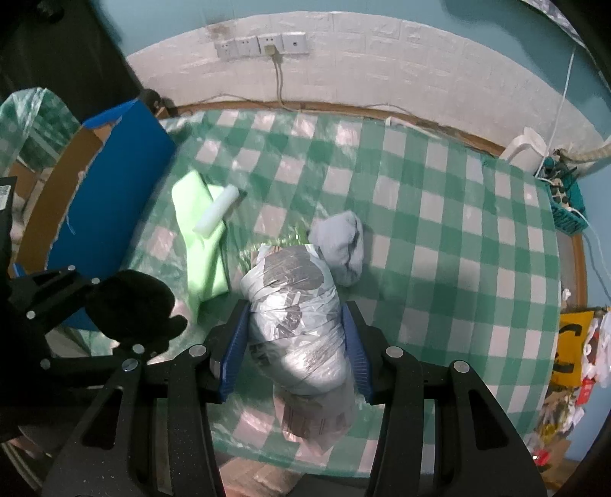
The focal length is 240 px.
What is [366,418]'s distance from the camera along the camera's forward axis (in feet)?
0.554

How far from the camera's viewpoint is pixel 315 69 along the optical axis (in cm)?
62.7

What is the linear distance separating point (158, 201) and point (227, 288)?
0.149m

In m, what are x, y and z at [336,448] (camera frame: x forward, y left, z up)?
(0.155, -0.038, -0.182)

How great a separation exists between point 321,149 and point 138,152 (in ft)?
0.796

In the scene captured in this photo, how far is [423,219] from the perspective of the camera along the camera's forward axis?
0.780 feet

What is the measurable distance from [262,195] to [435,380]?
24.7cm

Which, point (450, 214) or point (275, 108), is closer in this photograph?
point (450, 214)

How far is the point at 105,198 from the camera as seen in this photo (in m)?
0.213

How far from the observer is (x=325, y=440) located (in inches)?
4.07

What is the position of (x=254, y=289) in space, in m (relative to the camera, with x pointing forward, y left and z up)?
(0.109, 0.019, -0.020)

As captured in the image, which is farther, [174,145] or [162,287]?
[174,145]

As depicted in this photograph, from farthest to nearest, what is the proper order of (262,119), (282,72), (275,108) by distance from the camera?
(275,108) → (282,72) → (262,119)

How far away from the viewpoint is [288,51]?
0.578m

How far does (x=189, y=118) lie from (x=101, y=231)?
0.724 feet

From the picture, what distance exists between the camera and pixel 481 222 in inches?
8.76

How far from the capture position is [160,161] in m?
0.289
